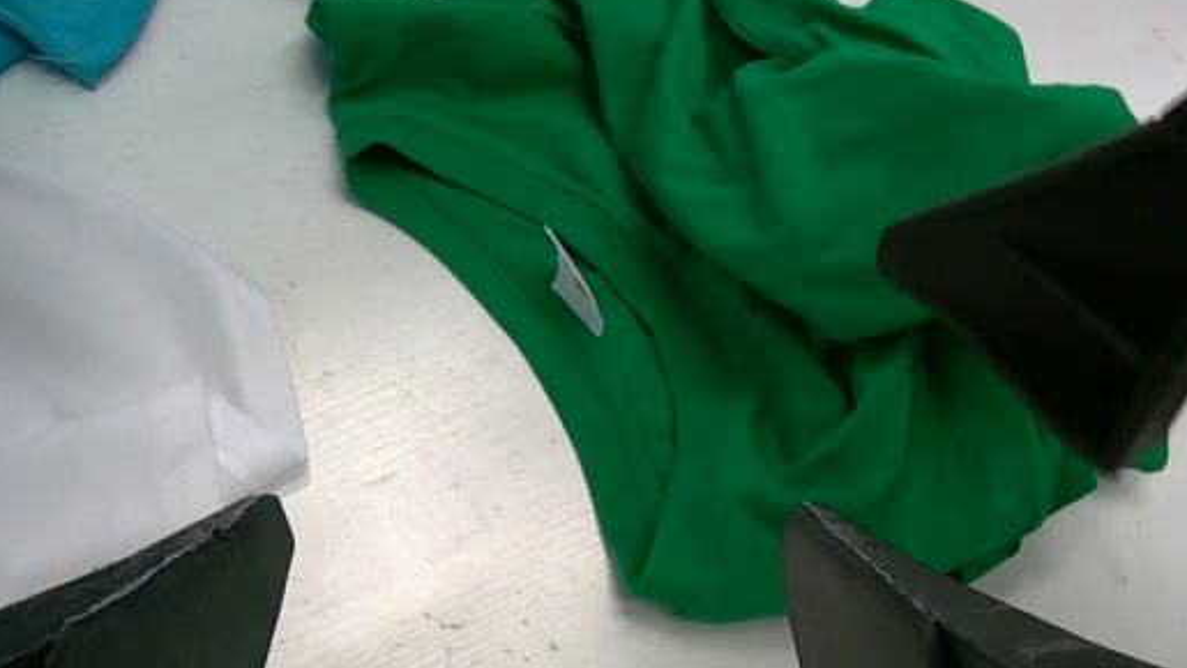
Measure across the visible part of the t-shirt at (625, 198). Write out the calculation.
Actual size ≈ 32.1 cm
Edge pixels: (308, 17), (1073, 454)
Size in pixels = sqrt((1073 - 308)^2 + (454 - 17)^2) = 881 px
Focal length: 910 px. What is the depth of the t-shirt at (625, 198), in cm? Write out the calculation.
Depth = focal length * actual size / size in pixels = 910 * 32.1 / 881 = 33.2 cm
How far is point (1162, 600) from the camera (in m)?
0.341
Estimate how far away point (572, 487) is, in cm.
31.5
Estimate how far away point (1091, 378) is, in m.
0.180
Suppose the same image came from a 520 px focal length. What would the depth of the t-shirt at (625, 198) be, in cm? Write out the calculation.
Depth = focal length * actual size / size in pixels = 520 * 32.1 / 881 = 18.9 cm
